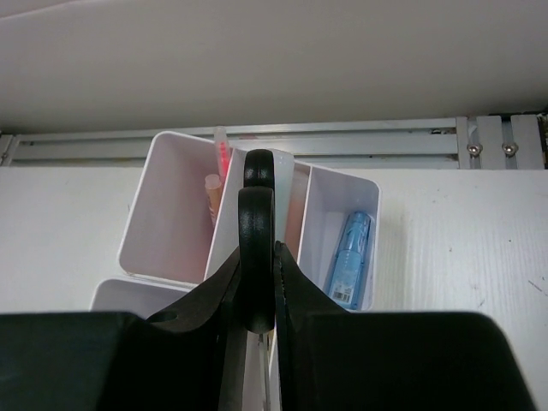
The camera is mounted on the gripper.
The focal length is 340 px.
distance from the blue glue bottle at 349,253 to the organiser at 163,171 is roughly 161mm
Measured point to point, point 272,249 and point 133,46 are 301mm apart.
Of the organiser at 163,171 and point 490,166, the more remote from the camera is point 490,166.
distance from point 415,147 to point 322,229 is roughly 132mm
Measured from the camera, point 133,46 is 320mm away.
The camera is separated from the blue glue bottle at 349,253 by 283mm.
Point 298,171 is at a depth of 238mm.
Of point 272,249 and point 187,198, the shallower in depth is point 272,249.
